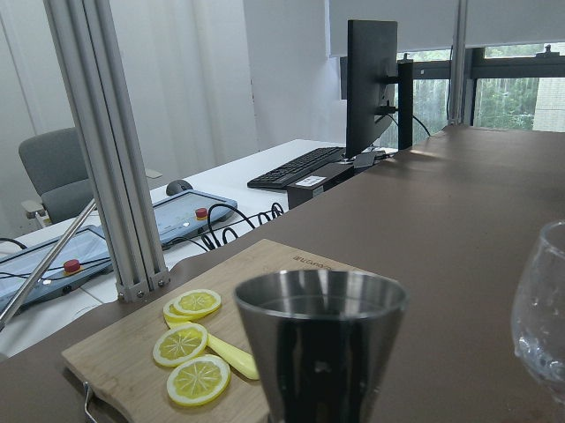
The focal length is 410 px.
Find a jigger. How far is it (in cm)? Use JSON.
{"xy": [320, 326], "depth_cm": 19.1}
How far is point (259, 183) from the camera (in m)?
1.25
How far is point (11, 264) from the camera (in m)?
0.86
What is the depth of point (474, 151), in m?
1.09
